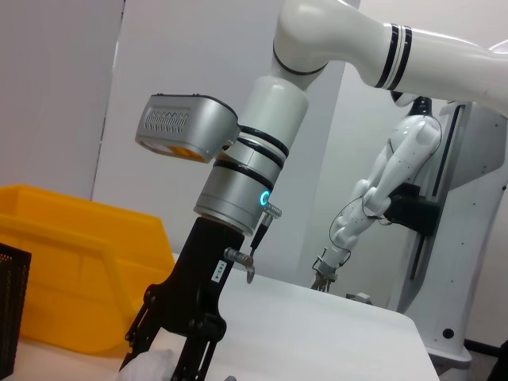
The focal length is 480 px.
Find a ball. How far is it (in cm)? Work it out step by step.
Pixel: (154, 367)
Endpoints: (126, 365), (175, 365)
Size in pixels = 175 - 126 = 49 px
Actual size: about 3.8 cm
Depth = focal length * actual size / size in pixels = 480 * 3.8 / 49 = 37.2 cm
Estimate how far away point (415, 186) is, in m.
1.94
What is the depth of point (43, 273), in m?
0.46
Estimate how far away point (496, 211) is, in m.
1.92
